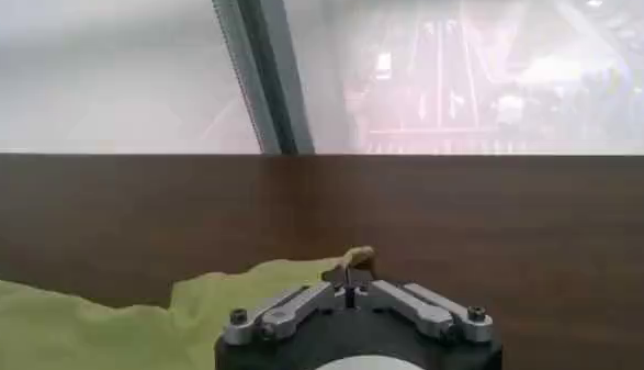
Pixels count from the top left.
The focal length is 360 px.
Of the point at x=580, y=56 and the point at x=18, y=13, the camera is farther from the point at x=18, y=13.
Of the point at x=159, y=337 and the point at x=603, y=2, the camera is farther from the point at x=603, y=2.
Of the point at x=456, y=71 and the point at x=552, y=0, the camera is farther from the point at x=456, y=71.
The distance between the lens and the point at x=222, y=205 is 39.5 cm.
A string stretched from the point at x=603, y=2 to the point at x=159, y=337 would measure 59.0 cm.
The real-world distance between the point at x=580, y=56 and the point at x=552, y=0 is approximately 8.6 cm.
